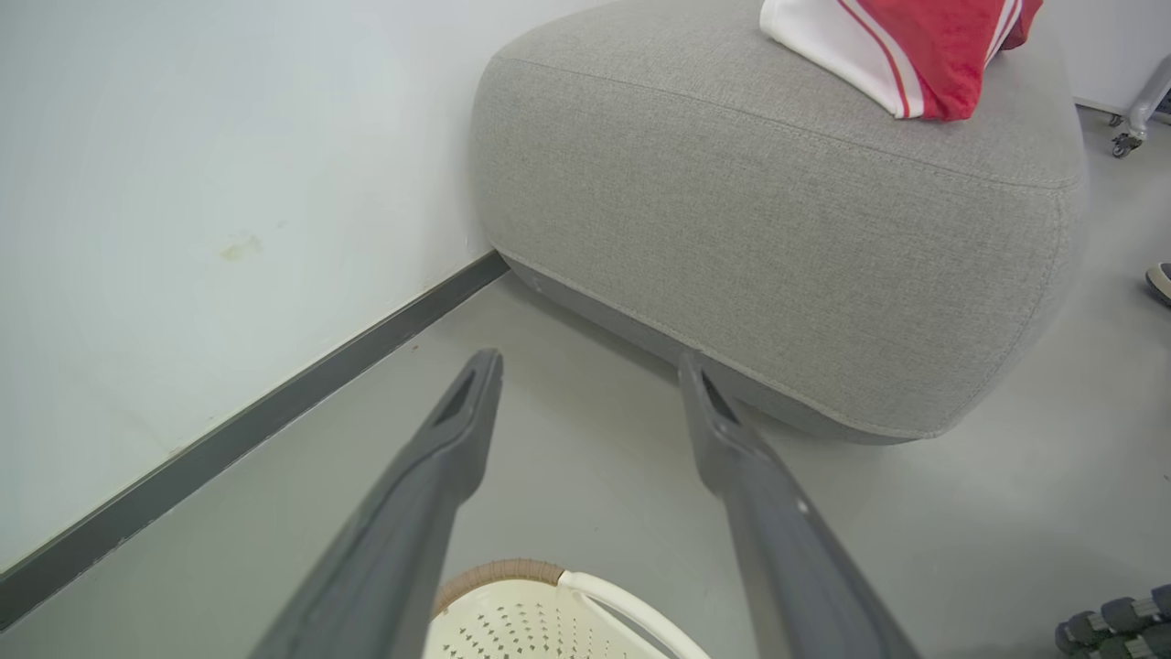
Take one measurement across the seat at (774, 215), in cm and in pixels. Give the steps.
Real size ~ 31.5 cm
Edge pixels: (759, 407), (788, 51)
Apparent size = sqrt((788 - 759)**2 + (407 - 51)**2) = 357 px
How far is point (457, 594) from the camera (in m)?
0.267
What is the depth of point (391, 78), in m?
0.444
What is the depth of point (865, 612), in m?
0.064
